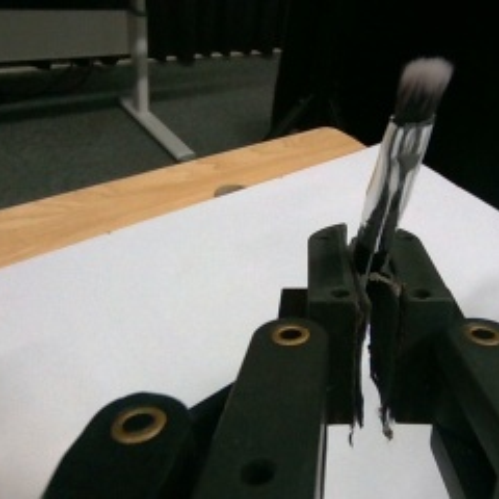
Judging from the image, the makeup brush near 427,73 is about 4.1 centimetres long.
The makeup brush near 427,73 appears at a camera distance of 6.9 centimetres.
